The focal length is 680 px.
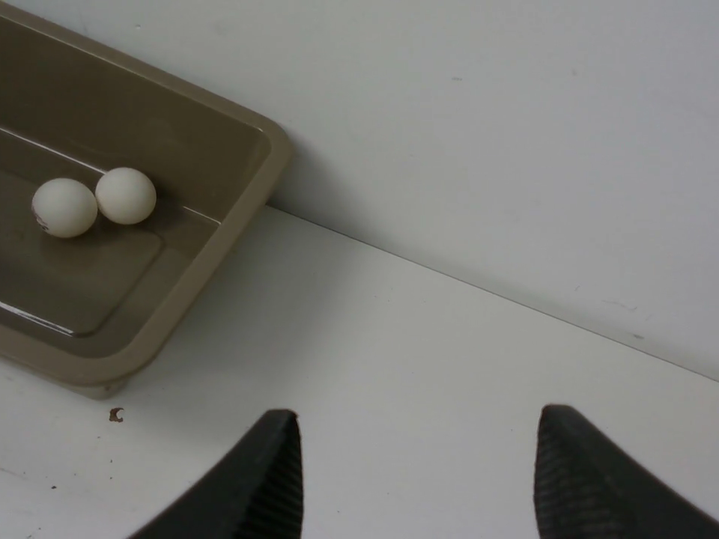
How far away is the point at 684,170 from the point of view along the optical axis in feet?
1.42

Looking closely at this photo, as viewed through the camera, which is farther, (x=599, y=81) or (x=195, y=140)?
(x=195, y=140)

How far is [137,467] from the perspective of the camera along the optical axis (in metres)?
0.41

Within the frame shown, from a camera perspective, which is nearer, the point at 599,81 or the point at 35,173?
the point at 599,81

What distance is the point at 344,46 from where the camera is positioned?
0.44 metres

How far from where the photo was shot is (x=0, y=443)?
400 mm

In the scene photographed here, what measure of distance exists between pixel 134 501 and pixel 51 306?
0.471ft

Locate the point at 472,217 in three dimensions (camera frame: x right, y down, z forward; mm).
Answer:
(87, -40, 515)

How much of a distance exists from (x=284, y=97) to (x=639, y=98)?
0.777 ft

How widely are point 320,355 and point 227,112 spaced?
0.592 ft

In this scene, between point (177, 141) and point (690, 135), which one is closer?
point (690, 135)

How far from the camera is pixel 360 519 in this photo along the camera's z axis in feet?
1.37

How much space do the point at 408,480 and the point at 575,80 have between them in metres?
0.27

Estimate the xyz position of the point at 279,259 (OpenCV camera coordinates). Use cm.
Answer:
(-6.1, -0.8, 52.8)

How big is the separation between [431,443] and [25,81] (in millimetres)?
387

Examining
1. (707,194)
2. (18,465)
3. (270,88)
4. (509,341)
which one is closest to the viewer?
(18,465)

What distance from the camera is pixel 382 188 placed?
0.52 meters

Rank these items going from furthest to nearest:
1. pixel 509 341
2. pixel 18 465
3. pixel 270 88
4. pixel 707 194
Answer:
pixel 509 341 → pixel 270 88 → pixel 707 194 → pixel 18 465

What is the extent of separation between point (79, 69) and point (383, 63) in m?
0.21

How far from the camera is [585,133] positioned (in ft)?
1.43

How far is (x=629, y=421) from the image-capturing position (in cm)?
50.8

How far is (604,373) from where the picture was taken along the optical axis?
53.1cm

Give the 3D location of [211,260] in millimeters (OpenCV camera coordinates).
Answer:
(-85, -5, 397)
